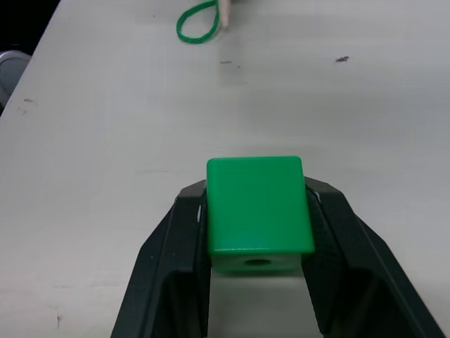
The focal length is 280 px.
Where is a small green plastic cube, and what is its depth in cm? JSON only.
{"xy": [258, 210], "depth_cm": 7.4}
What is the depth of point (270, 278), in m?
0.076
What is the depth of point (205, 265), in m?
0.071
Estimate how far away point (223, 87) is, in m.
0.139
